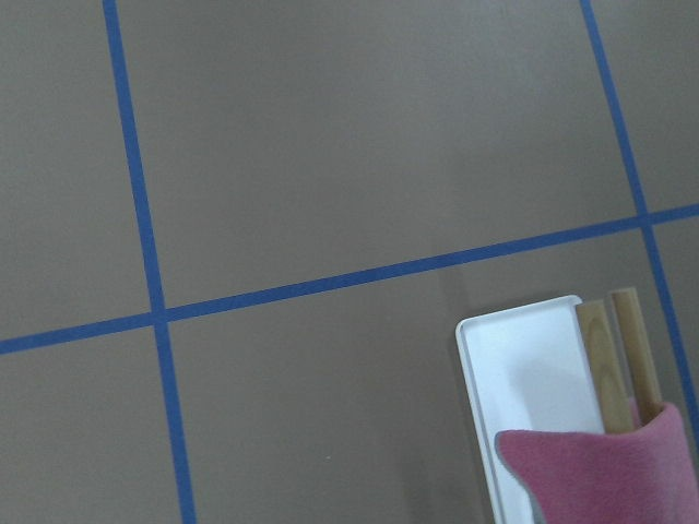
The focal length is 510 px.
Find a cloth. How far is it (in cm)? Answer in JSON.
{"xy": [635, 477], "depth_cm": 26.9}
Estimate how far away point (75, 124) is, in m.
0.388
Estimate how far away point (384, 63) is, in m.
0.422
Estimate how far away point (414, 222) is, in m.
0.408
